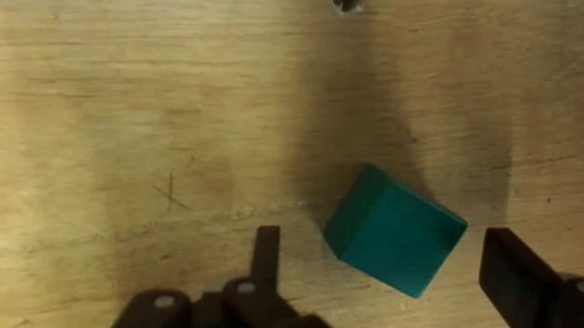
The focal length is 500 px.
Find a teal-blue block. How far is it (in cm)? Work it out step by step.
Location: (392, 233)
Edges: (340, 203), (442, 263)
Apparent span = √((442 − 340)² + (263 − 203)²) = 118 px
Physical span ≈ 3.9 cm
Distance from the camera = focal length × physical span ÷ apparent span = 500 × 3.9 ÷ 118 = 16.5 cm
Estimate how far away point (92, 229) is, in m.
0.167
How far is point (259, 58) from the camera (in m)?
0.161
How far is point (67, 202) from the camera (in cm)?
16.3
